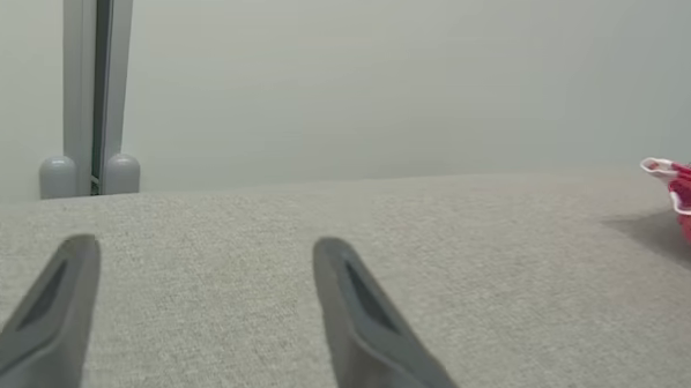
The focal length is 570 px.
Work out how far the surface at (586, 378) is from the camera's viewpoint. Use a full sentence.

Looking through the camera, the surface at (586, 378) is about 257 mm away.

Say which is nearer to the lens: the surface at (608, 373) or the surface at (499, 282). Use a full sentence.

The nearer to the camera, of the surface at (608, 373) and the surface at (499, 282), is the surface at (608, 373).

Find which of the surface at (482, 214) and the surface at (96, 188) lies farther from the camera. Use a full sentence.

Depth comparison of the surface at (482, 214) and the surface at (96, 188): the farther is the surface at (96, 188).

What is the distance between the camera and the surface at (290, 140)? Use a full sentence.

The camera is separated from the surface at (290, 140) by 707 mm.

is the surface at (629, 267) closer than 780 mm to the camera
Yes or no?

Yes.

How far apart are the surface at (586, 378) and the surface at (290, 140) in real space, point to point? Use a full sentence.

The direct distance between the surface at (586, 378) and the surface at (290, 140) works out to 501 mm.

